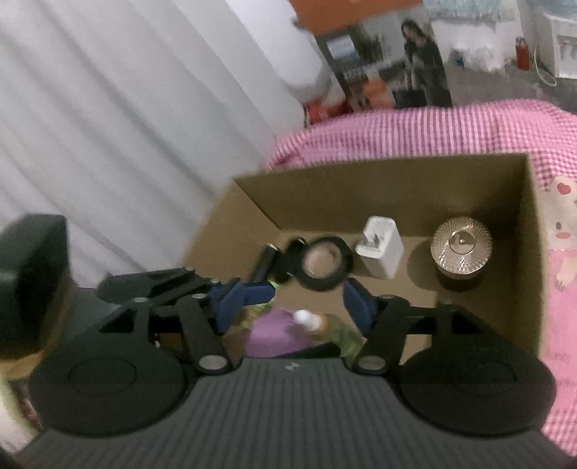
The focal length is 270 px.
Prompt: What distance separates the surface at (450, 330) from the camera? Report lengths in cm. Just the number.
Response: 6.7

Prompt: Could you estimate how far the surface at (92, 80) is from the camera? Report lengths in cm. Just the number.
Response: 78.6

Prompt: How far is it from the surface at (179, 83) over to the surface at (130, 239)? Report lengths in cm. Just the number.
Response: 75.9

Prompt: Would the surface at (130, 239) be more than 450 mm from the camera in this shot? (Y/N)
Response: Y

